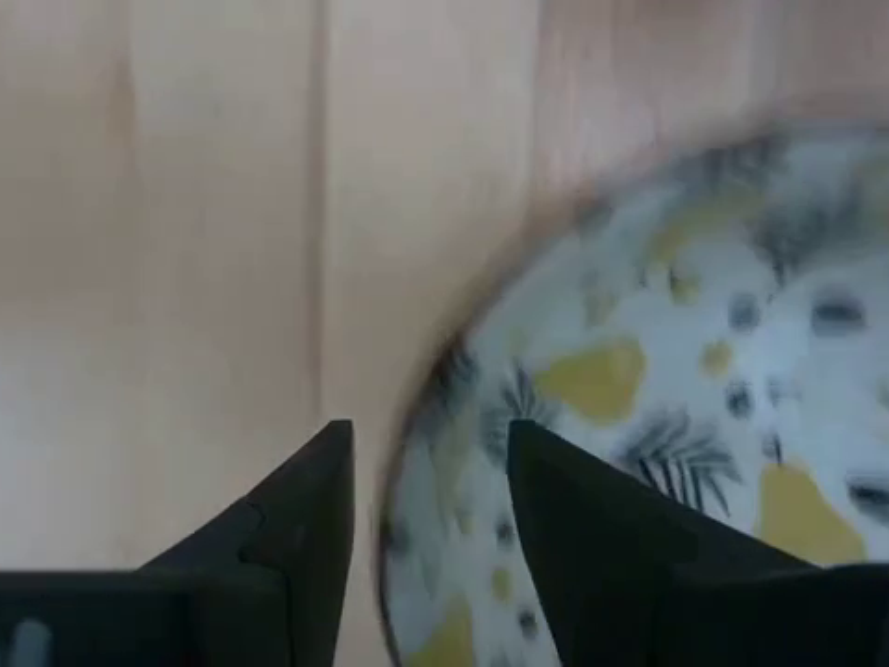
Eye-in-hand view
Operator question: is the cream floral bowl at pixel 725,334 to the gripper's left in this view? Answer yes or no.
No
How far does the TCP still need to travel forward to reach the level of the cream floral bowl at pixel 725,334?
1.7 centimetres
